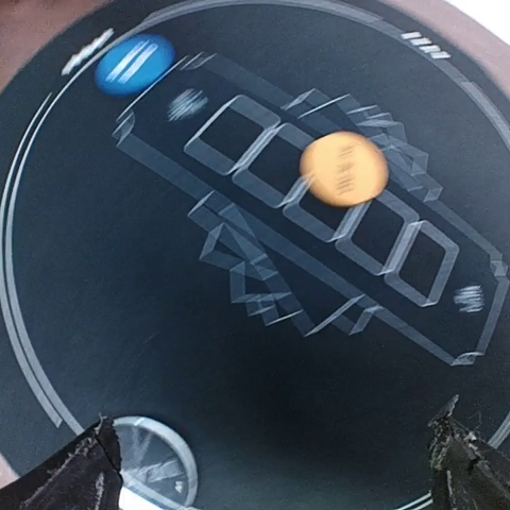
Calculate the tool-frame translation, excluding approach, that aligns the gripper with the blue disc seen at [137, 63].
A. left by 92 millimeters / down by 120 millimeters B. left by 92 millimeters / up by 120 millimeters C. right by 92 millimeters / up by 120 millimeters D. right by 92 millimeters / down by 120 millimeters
B. left by 92 millimeters / up by 120 millimeters
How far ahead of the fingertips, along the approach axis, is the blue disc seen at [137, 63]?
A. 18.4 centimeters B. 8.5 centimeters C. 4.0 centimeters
A. 18.4 centimeters
